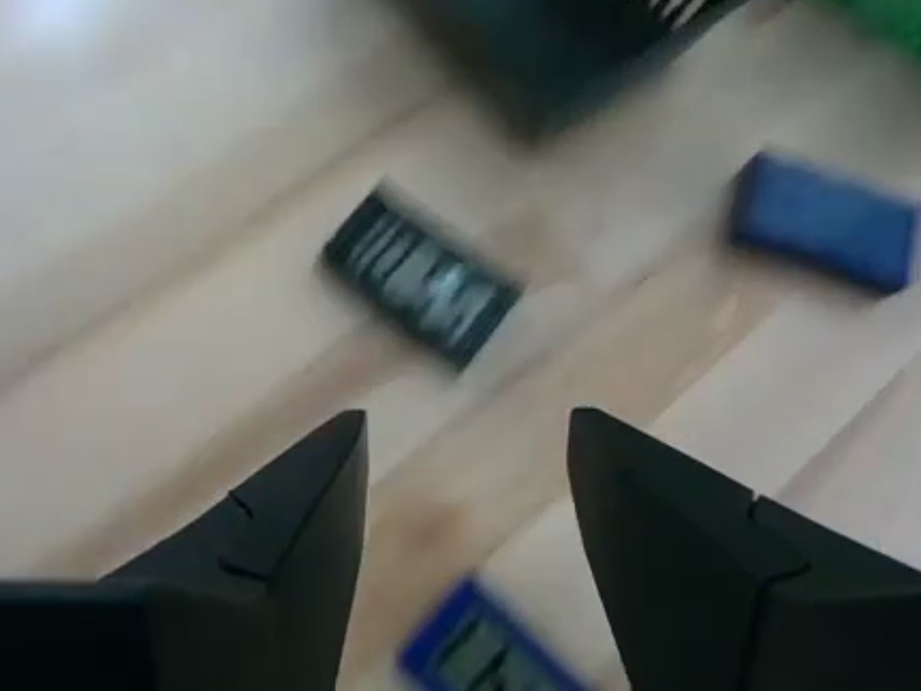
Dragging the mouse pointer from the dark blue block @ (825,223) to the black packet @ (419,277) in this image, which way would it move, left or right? left
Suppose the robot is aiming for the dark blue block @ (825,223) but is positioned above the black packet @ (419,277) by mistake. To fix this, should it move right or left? right
